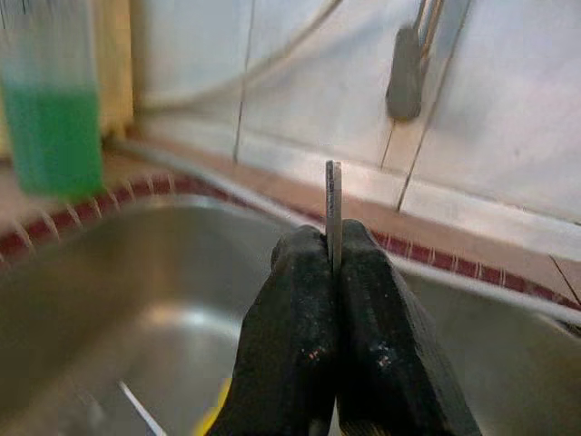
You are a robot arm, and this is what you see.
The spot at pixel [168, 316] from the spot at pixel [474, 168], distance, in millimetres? 329
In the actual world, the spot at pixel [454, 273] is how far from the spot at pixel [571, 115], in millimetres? 172
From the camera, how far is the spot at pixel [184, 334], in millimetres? 357
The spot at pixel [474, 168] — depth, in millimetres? 345
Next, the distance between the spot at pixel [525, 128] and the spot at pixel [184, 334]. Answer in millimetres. 371
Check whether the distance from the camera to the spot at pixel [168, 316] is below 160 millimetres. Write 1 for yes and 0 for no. 0
